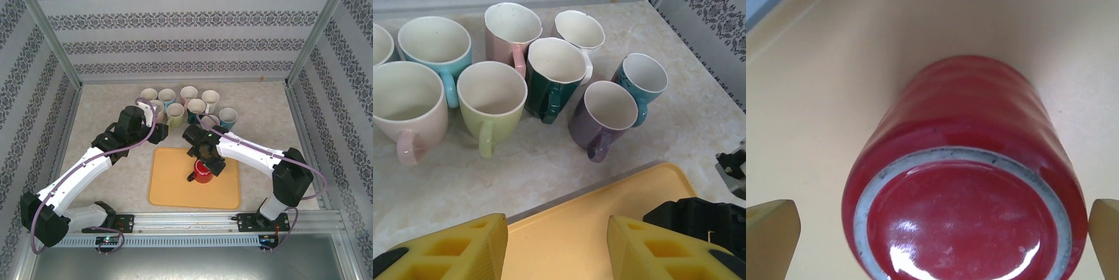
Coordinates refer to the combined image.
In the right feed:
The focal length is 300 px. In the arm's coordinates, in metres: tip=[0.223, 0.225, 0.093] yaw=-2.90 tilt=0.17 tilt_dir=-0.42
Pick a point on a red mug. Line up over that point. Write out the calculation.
Red mug: at (960, 205)
Spot straight below the gripper: (944, 214)
Error right in the picture ~ 0.005 m
Error up in the picture ~ 0.007 m
Picture right, in the arm's axes = (cos(yaw), sin(yaw)) = (cos(-2.90), sin(-2.90)) = (-0.971, -0.239)
Picture up, in the arm's axes = (-sin(yaw), cos(yaw)) = (0.239, -0.971)
Move = error right * picture right + error up * picture up = 0.005 * (-0.971, -0.239) + 0.007 * (0.239, -0.971) = (-0.003, -0.008) m
New position = tip + move = (0.223, 0.225) + (-0.003, -0.008) = (0.220, 0.217) m
Distance to move = sqrt((-0.003)**2 + (-0.008)**2) = 0.009 m
Already lined up (within 0.02 m)? 0.009 < 0.02, so yes
